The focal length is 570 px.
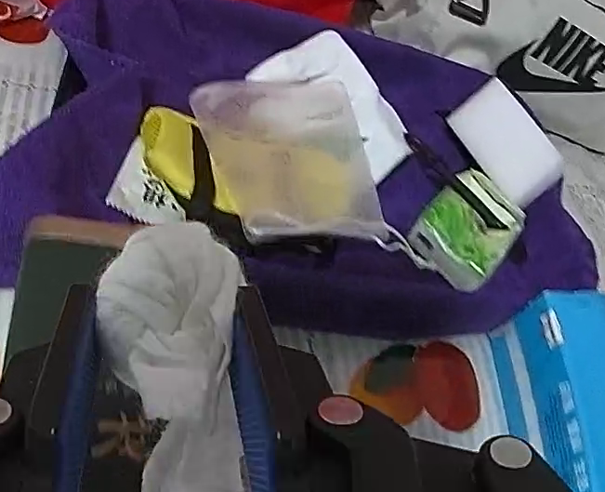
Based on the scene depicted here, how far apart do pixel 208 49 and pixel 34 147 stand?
0.533 feet

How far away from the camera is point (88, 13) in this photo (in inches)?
11.57

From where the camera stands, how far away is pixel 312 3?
0.378m

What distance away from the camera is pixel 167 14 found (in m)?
0.331

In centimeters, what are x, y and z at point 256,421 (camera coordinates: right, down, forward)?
(-0.7, 3.0, 9.3)

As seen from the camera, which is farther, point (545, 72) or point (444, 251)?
point (545, 72)

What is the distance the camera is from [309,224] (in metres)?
0.264

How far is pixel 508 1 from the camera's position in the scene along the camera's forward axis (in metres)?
0.400

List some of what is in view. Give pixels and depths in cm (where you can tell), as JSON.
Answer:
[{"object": "crumpled tissue", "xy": [172, 350], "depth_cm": 10.8}, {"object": "dark box", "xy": [121, 387]}]

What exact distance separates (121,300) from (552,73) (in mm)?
439

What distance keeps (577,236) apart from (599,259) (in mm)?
83

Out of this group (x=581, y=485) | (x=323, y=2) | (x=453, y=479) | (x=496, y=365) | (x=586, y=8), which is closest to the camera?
(x=453, y=479)

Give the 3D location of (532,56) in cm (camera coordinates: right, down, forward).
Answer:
(19.6, -14.3, 42.3)

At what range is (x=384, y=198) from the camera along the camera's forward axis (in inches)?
13.78

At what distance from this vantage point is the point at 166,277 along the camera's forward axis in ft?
0.361

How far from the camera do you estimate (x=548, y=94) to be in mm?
450

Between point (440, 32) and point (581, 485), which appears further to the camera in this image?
point (440, 32)

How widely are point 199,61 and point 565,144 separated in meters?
0.356
